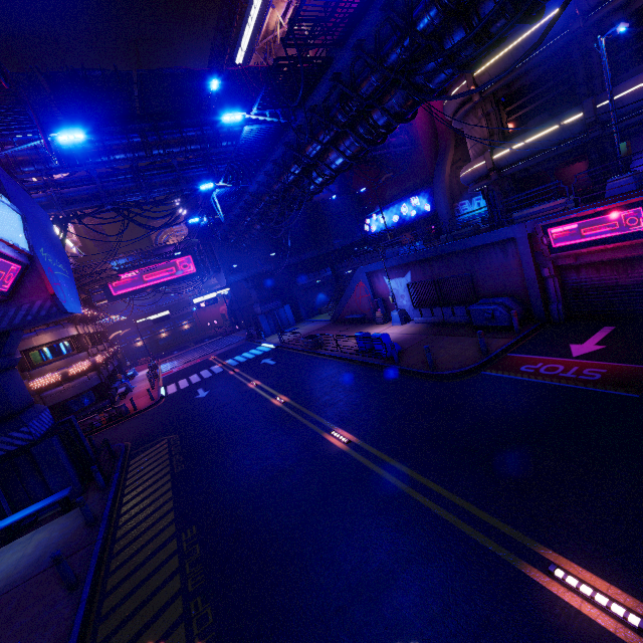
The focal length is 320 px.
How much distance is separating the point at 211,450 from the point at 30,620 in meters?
6.77

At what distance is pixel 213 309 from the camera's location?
249 feet

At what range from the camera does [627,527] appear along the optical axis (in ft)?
18.3

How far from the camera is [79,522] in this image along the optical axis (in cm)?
1138

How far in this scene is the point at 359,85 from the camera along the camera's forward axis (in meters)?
12.1

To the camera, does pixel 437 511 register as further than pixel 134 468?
No

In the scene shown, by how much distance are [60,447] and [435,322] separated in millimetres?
20222

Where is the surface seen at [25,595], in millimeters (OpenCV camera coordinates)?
(-8002, 7405, 8695)

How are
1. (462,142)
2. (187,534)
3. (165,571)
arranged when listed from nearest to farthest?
(165,571)
(187,534)
(462,142)

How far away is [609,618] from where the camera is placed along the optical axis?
4.54 m

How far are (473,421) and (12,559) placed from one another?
15.6 m

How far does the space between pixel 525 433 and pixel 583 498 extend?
7.69 ft

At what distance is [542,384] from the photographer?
1055 cm

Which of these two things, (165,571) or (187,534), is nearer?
(165,571)

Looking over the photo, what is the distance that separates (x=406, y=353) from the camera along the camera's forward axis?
1703 centimetres

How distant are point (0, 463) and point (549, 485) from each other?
60.1 ft

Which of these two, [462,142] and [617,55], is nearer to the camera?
[617,55]

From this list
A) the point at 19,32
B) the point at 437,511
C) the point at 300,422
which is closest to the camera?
the point at 437,511

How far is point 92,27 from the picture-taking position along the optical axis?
7150cm

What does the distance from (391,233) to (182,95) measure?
1665cm

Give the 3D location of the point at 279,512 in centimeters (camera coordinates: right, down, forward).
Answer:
(-114, 524, 880)

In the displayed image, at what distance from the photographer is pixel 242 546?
26.6 ft

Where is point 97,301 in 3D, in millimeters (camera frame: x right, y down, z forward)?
(-33049, -2896, 47531)
